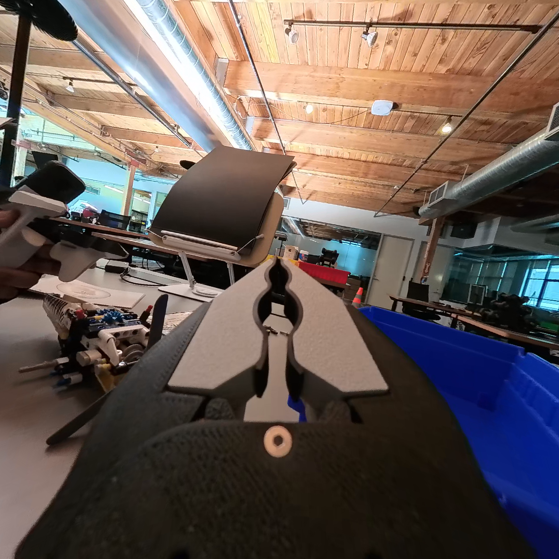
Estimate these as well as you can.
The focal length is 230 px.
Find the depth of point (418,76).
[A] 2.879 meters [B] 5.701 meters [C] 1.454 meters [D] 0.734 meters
A
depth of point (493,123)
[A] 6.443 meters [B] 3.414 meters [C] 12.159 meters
B
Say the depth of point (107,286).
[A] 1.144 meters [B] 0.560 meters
B
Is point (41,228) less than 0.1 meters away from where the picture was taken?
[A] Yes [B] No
B
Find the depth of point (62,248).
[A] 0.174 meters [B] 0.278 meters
B
